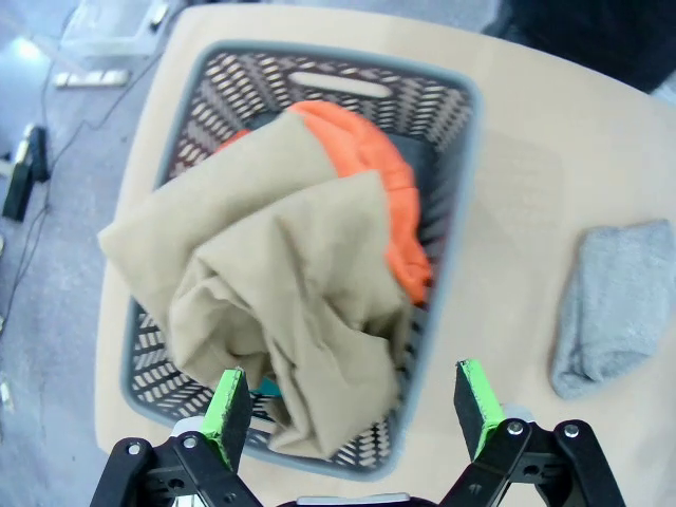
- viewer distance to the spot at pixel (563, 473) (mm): 80
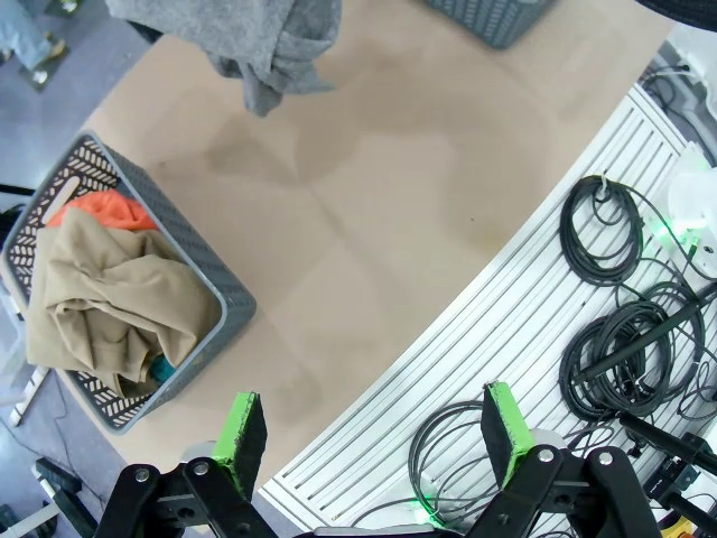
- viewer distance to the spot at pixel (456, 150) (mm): 486
